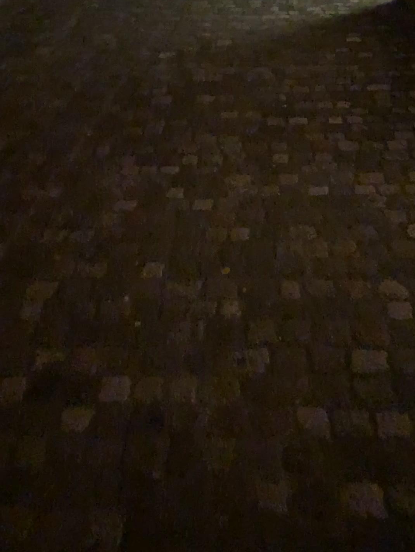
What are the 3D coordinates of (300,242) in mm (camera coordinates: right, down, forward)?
(317, -115, 2108)

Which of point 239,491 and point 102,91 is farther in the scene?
point 102,91

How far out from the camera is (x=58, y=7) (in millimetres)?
4962

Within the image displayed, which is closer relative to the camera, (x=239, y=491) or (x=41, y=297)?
(x=239, y=491)

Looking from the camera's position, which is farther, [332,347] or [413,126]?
[413,126]

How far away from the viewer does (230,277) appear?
1985mm

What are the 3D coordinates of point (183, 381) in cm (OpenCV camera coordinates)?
(-6, 28, 164)

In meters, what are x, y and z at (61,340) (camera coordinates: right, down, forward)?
(-0.42, 0.19, 1.82)

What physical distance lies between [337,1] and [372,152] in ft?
8.68

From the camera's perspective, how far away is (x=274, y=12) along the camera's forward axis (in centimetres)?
449

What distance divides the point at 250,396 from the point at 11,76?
9.16 feet

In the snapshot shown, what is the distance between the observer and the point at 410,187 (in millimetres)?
2338

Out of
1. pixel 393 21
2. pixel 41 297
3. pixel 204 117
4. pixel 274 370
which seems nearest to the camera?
pixel 274 370

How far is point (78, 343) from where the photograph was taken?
71.0 inches

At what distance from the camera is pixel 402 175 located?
2414 millimetres

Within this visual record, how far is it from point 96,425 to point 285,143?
1.64 metres

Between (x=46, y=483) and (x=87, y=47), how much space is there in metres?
3.26

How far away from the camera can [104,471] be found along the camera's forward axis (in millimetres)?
1446

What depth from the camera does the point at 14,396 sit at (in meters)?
1.67

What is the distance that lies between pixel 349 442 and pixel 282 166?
1393mm

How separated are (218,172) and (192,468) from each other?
1430mm

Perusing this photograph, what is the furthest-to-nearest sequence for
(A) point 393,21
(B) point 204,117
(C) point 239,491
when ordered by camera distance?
(A) point 393,21, (B) point 204,117, (C) point 239,491

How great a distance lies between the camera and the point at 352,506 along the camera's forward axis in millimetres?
1314
